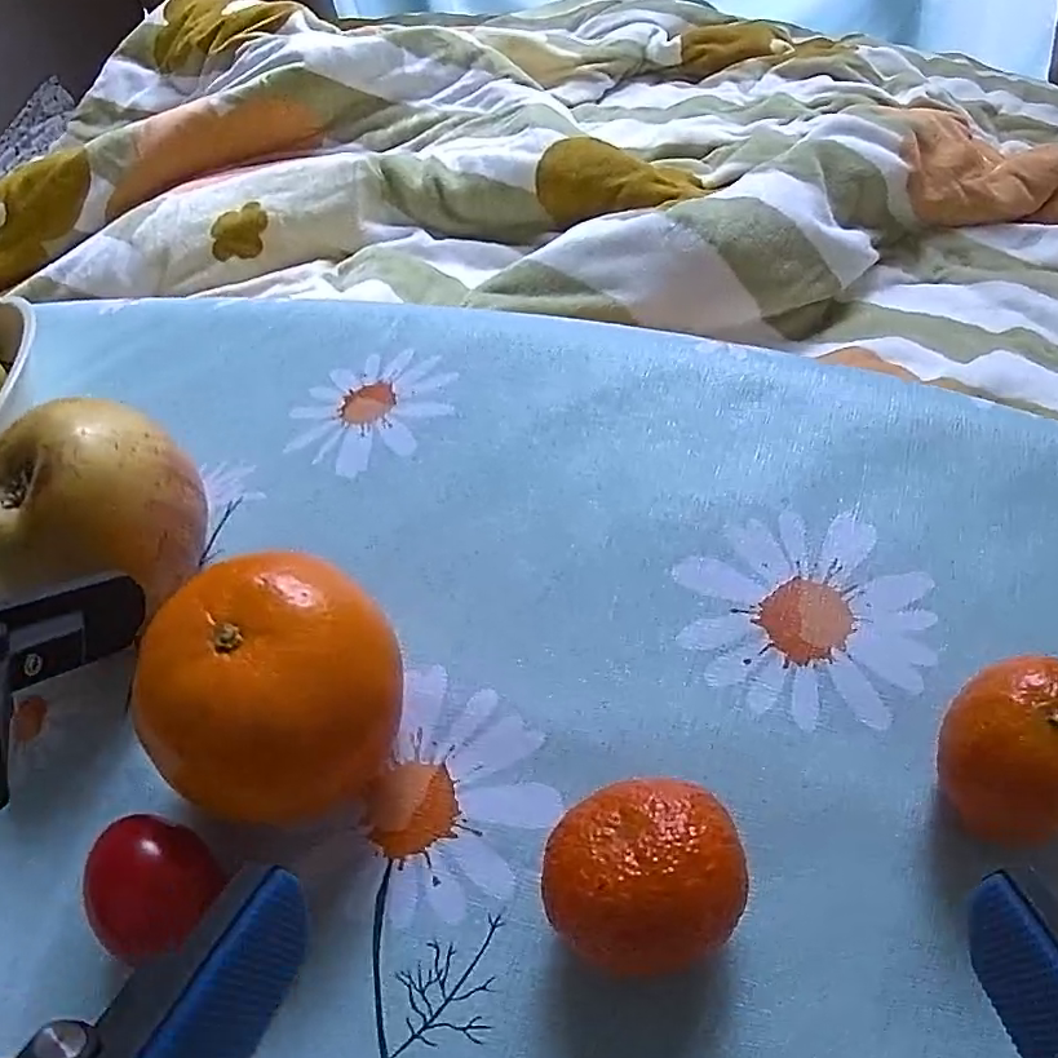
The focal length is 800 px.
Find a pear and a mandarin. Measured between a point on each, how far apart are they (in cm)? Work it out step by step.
Pear: at (88, 496), depth ≈ 15.3 cm
Mandarin: at (643, 875), depth ≈ 12.2 cm
Offset across the image ≈ 14.8 cm
Depth offset = 15.3 - 12.2 = 3.1 cm
Distance = √(offset across the image² + depth offset²) = √(14.8² + 3.1²) = 15.1 cm
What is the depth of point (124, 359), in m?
0.264
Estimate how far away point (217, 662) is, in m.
0.132
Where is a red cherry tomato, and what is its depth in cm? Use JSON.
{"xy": [151, 885], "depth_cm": 13.2}
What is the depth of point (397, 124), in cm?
70.0
